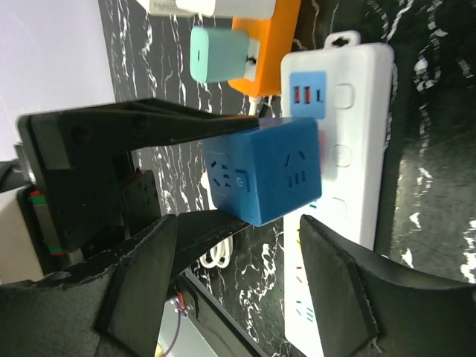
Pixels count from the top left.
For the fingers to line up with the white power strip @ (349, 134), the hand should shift 7.7 centimeters to the right.
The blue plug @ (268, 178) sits 17.6 centimeters from the camera.
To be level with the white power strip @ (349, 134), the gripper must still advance 7.2 centimeters.
